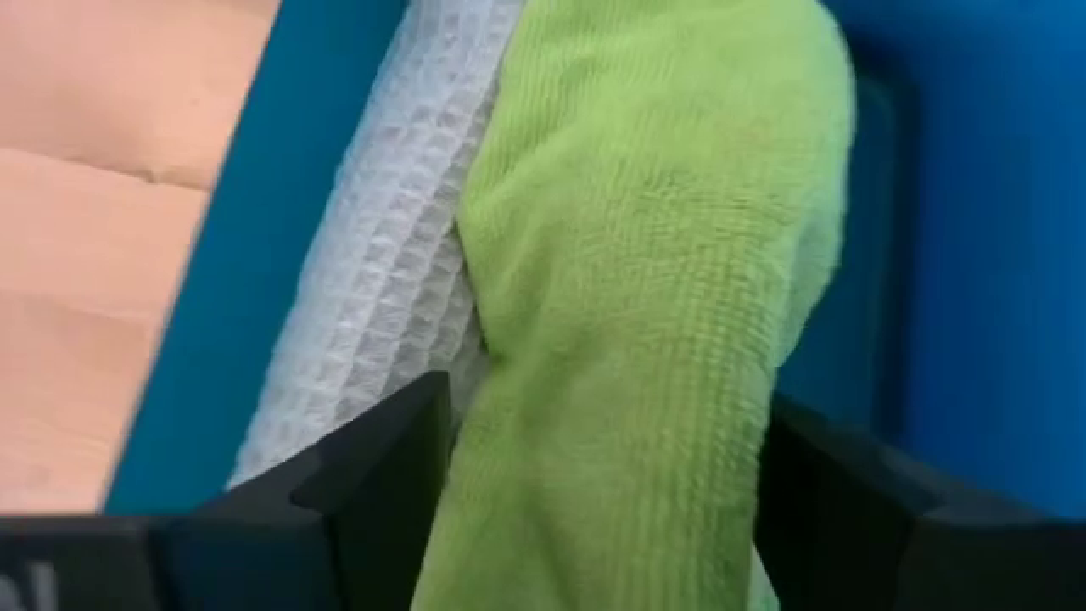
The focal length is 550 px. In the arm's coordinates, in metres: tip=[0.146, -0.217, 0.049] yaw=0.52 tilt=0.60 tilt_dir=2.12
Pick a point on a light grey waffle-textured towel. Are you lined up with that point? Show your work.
Light grey waffle-textured towel: pixel (399, 289)
Where the gripper would land if lowered vertically: (594, 399)
Offset right in the picture ≈ -0.040 m
Offset up in the picture ≈ 0.021 m
Picture right, in the arm's axes = (cos(yaw), sin(yaw)) = (cos(0.52), sin(0.52)) = (0.868, 0.497)
Picture up, in the arm's axes = (-sin(yaw), cos(yaw)) = (-0.497, 0.868)
Move = offset right × picture right + offset up × picture up = -0.040 × (0.868, 0.497) + 0.021 × (-0.497, 0.868) = (-0.045, -0.002) m
New position = tip + move = (0.146, -0.217) + (-0.045, -0.002) = (0.101, -0.219) m
Distance to move = √((-0.045)² + (-0.002)²) = 0.045 m
Lined up (within 0.02 m)? 0.045 ≥ 0.02, so no
